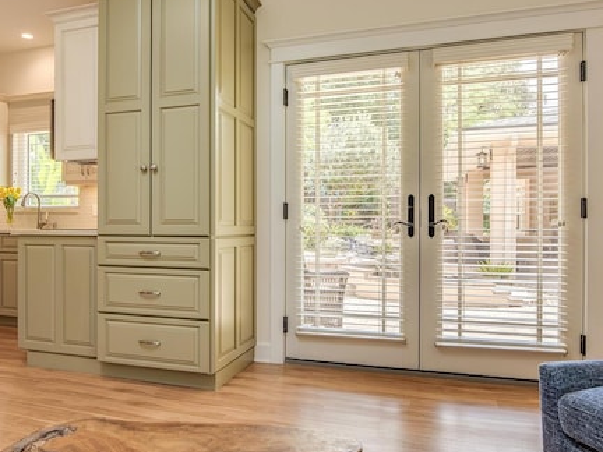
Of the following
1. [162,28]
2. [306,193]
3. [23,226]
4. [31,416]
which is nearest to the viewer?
[31,416]

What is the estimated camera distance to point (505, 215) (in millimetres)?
2851

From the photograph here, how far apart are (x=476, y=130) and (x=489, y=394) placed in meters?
1.53

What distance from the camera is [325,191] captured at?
3.11 meters

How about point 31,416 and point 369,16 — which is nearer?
point 31,416

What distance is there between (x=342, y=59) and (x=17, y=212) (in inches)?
151

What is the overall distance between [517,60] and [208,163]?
194 centimetres

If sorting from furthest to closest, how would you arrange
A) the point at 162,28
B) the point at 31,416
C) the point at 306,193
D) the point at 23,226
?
the point at 23,226
the point at 306,193
the point at 162,28
the point at 31,416

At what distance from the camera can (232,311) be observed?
2913 mm

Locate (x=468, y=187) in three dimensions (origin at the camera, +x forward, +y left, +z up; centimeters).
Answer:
(291, -102, 24)

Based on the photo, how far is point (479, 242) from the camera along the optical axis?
2900mm

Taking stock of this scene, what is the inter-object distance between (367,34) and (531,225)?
156 centimetres

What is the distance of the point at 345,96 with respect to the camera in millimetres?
3070

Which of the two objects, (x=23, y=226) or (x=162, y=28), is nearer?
(x=162, y=28)

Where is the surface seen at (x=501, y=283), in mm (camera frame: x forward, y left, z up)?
(2859, -1182, -338)

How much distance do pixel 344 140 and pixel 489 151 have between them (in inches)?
34.8

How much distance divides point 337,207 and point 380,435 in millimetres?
1429

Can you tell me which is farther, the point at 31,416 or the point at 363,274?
the point at 363,274

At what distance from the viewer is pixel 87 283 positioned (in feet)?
9.57

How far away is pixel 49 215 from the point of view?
463 cm

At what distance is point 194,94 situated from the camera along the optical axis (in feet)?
8.64

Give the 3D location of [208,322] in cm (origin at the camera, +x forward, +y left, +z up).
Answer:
(264, 54, -55)

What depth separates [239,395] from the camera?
2616mm
